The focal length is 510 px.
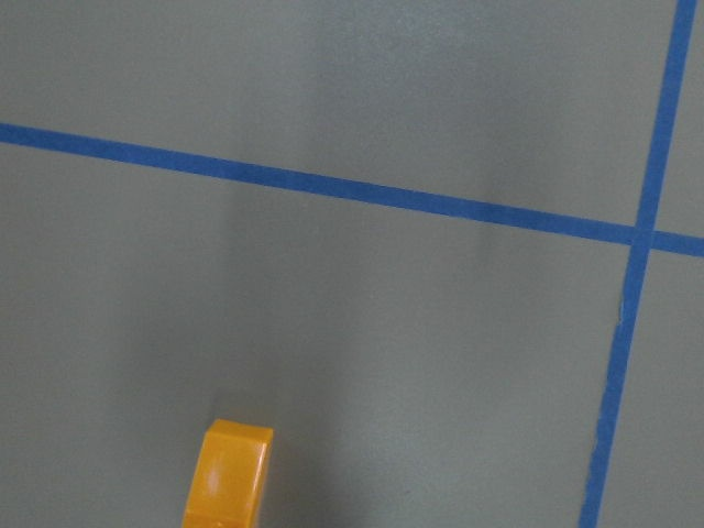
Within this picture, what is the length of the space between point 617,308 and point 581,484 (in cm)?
9.5

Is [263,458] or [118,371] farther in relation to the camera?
[118,371]

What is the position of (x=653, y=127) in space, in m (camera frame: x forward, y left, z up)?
(0.259, -0.153, 0.069)

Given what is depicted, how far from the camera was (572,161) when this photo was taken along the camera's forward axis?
10.25 inches

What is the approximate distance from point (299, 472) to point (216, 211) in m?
0.144

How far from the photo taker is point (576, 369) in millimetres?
265

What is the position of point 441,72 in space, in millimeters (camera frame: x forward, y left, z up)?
(259, -45, 97)

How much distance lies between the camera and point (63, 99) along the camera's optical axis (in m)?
0.261

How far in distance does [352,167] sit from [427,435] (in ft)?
0.477

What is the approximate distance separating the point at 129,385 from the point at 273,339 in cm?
8.0

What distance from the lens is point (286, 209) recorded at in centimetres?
26.3

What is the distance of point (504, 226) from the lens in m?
0.262

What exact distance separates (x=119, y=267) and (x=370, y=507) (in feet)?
0.599

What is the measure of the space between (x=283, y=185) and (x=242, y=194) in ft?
0.071

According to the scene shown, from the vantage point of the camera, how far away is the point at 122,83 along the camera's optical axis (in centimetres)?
26.0

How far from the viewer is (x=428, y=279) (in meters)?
0.264

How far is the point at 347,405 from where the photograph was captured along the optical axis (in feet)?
0.878

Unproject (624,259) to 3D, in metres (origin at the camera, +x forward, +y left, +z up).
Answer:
(0.263, -0.140, 0.002)

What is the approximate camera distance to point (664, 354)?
0.265 m
